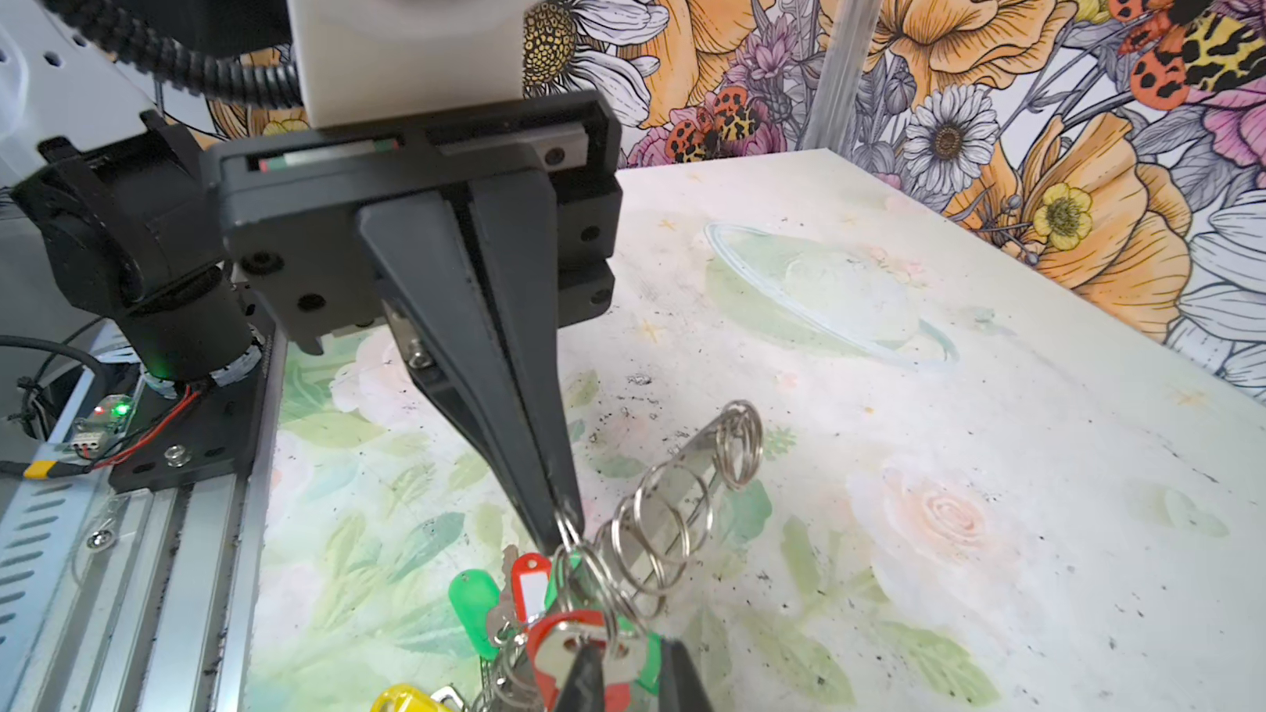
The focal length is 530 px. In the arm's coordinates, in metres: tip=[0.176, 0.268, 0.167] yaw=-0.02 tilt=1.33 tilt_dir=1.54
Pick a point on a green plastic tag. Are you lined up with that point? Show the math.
Green plastic tag: pixel (475, 609)
Spot straight below the gripper: below the image
Error right in the image: about -0.065 m
Error up in the image: about 0.085 m
Image right, in the arm's axes = (cos(yaw), sin(yaw)) = (cos(-0.02), sin(-0.02)) = (1.000, -0.020)
Image up, in the arm's axes = (-sin(yaw), cos(yaw)) = (0.020, 1.000)
Move = error right * image right + error up * image up = -0.065 * (1.000, -0.020) + 0.085 * (0.020, 1.000) = (-0.063, 0.086) m
Target = tip + move = (0.176, 0.268) + (-0.063, 0.086) = (0.113, 0.354) m
Length of the move = sqrt((-0.063)^2 + 0.086^2) = 0.107 m
Lined up (within 0.02 m)? 0.107 >= 0.02, so no
